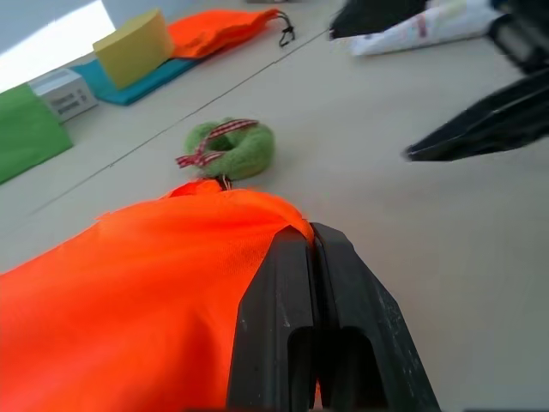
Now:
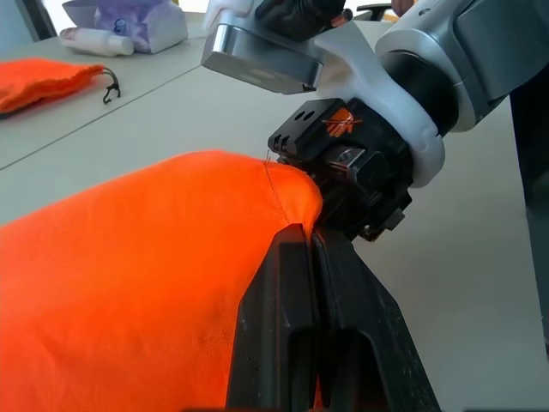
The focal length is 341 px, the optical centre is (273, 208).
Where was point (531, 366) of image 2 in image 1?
out of view
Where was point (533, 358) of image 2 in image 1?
out of view
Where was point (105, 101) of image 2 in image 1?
[282, 44]
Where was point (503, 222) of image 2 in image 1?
out of view
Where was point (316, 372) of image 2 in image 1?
on the gripper
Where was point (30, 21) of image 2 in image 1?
out of view
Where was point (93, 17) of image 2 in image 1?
out of view
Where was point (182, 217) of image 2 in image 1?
moved
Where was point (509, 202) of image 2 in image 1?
out of view
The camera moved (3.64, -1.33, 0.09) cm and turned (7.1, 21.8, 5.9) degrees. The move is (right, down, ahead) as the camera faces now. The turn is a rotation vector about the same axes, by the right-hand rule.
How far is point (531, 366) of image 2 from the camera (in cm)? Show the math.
Match in image 1: out of view, so can't triangulate
Depth by eye ≈ 14.6 cm
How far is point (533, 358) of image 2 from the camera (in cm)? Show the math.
Match in image 1: out of view, so can't triangulate
Depth by eye ≈ 14.8 cm
